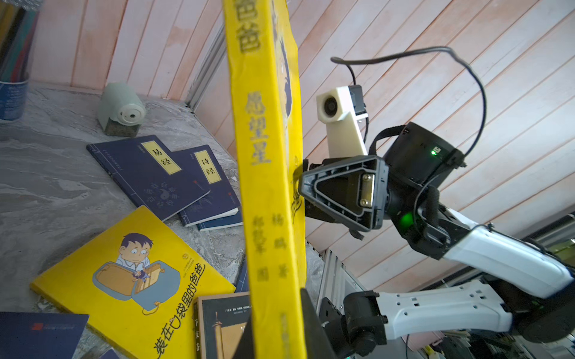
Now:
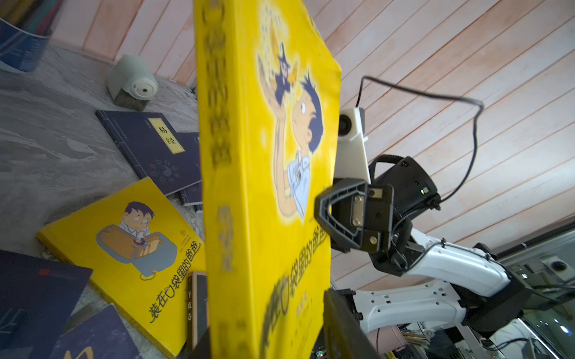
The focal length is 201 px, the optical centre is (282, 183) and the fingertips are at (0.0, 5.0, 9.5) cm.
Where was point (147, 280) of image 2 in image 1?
[150, 314]
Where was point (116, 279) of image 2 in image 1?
[116, 319]
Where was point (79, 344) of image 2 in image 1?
out of view
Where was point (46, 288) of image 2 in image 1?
[40, 343]
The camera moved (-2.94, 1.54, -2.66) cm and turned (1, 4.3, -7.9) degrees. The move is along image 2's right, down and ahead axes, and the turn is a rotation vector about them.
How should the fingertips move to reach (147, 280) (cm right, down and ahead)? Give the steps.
Match in image 1: (150, 314)
Lens distortion: small
Without the rotation = (150, 314) rotated by (-1, -4.3, 7.9) degrees = (107, 305)
Disparity in x = 107 - 147 = -40 px
Pixels from centre = 107 - 282 = -175 px
Depth = (focal length × move right - pixels from centre × move ahead) / disparity = (201 × (-2.94) - (-175) × (-2.66)) / (-40) = (-590.94 - 465.5) / (-40) = -1056.44 / (-40) = 26.4 cm
Right of the camera ≈ -17.6 cm
Down from the camera ≈ 11.9 cm
Offset = (right, down, depth) - fingertips = (-17.6, 11.9, 26.4) - (0.0, 5.0, 9.5) = (-17.6, 6.9, 16.9) cm
Between the fingers? no
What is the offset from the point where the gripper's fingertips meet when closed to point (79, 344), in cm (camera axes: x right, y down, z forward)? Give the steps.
Match in image 1: out of view, so can't triangulate
Depth by eye ≈ 19.4 cm
Right of the camera ≈ -19.7 cm
Down from the camera ≈ 14.6 cm
Offset = (right, down, depth) - fingertips = (-19.7, 14.6, 19.4) - (0.0, 5.0, 9.5) = (-19.7, 9.6, 9.9) cm
Between the fingers? no
